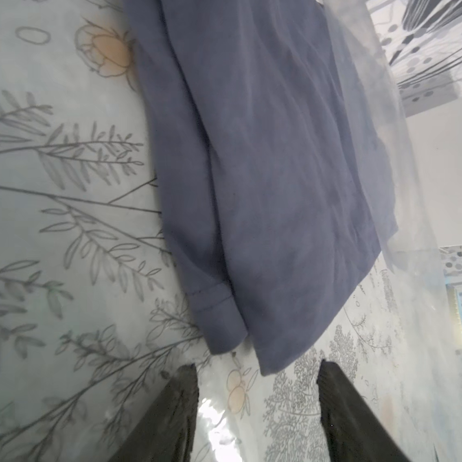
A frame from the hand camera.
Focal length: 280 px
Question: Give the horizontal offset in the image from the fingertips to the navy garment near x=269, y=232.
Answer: 0.007 m to the right

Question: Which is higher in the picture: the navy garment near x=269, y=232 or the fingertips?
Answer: the navy garment near x=269, y=232

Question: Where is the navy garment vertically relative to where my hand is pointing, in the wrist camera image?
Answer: 0.027 m up

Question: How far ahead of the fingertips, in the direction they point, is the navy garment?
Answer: 0.047 m

